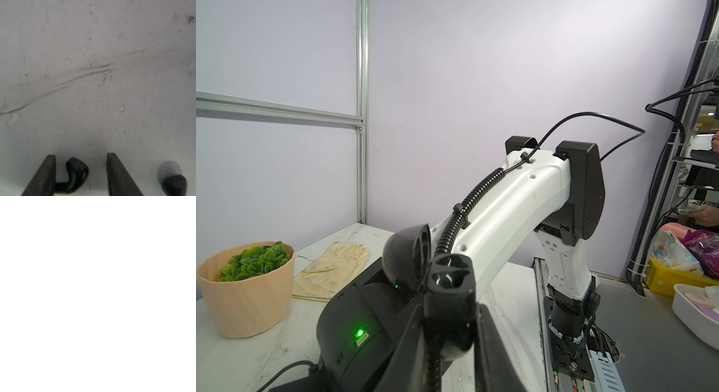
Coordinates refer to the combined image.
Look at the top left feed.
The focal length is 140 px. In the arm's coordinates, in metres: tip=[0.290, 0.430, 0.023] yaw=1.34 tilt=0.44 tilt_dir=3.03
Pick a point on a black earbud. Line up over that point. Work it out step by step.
Black earbud: at (76, 173)
Spot straight below the gripper: (78, 158)
Error right in the image ≈ -0.002 m
Error up in the image ≈ -0.010 m
Image right, in the arm's axes = (cos(yaw), sin(yaw)) = (cos(1.34), sin(1.34)) = (0.229, 0.973)
Image up, in the arm's axes = (-sin(yaw), cos(yaw)) = (-0.973, 0.229)
Move = error right · image right + error up · image up = -0.002 · (0.229, 0.973) + (-0.010) · (-0.973, 0.229) = (0.009, -0.004) m
New position = tip + move = (0.290, 0.430) + (0.009, -0.004) = (0.299, 0.426) m
Distance to move = √(0.009² + (-0.004)²) = 0.010 m
Lined up to begin with (within 0.02 m)? 0.010 < 0.02, so yes
